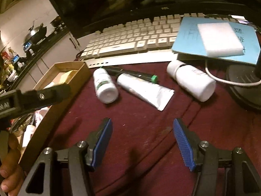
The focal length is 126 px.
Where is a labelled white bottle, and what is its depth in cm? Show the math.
Pixel: (104, 88)
Opposite edges: (95, 91), (113, 81)
Apparent span = √((113 - 95)² + (91 - 81)²) = 21 px
Real span ≈ 3.4 cm
Depth = focal length · real span / apparent span = 126 · 3.4 / 21 = 20.4 cm
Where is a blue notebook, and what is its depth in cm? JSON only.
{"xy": [189, 36], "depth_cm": 21.4}
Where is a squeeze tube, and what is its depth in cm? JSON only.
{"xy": [147, 92], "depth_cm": 18.8}
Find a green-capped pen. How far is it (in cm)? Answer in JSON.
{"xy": [132, 72], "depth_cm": 22.4}
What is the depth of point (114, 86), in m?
0.197
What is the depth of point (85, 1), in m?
0.287
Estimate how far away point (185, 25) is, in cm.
23.5
